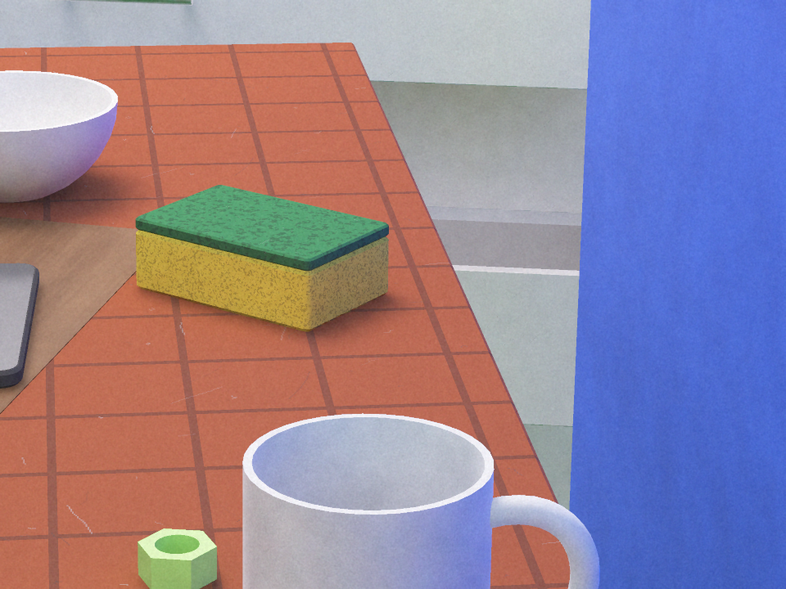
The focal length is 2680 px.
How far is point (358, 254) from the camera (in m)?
1.26
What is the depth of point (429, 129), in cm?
241.5
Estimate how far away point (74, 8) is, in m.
2.24
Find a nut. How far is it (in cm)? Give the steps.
Location: (177, 559)
Endpoints: (138, 558), (216, 558)
Size in pixels = 216 - 138 = 78 px
Physical size ~ 2.9 cm
Depth = focal length * physical size / size in pixels = 2680 * 2.9 / 78 = 99.6 cm
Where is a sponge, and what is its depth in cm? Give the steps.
Location: (262, 257)
Endpoints: (137, 229), (387, 286)
Size in pixels = sqrt((387 - 137)**2 + (286 - 229)**2) = 256 px
Physical size ~ 12.3 cm
Depth = focal length * physical size / size in pixels = 2680 * 12.3 / 256 = 128.8 cm
